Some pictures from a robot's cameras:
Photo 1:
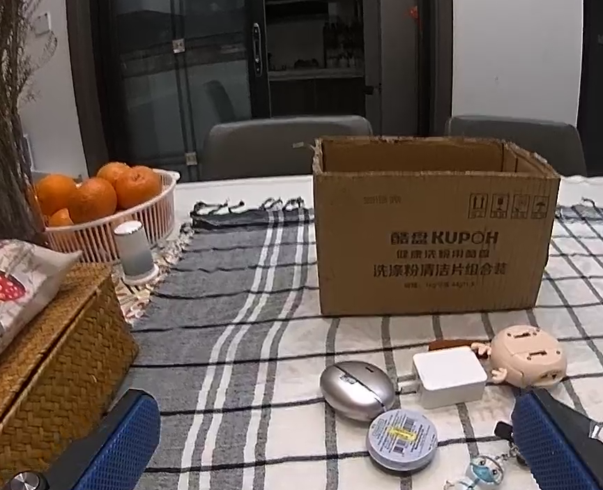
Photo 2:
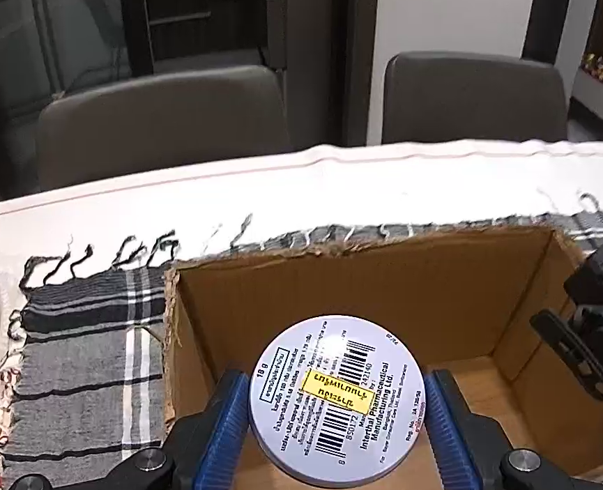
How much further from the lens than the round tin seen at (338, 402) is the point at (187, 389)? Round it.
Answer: 8 cm
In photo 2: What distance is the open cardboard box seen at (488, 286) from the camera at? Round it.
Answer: 26 cm
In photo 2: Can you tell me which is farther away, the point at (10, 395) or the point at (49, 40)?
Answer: The point at (49, 40)
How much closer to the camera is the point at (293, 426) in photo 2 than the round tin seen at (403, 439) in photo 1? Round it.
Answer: 16 cm
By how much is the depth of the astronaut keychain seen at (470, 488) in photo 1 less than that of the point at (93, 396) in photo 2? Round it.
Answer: 9 cm
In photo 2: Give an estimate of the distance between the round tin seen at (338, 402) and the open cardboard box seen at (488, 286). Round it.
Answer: 19 cm
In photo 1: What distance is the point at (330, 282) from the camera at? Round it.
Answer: 41 cm
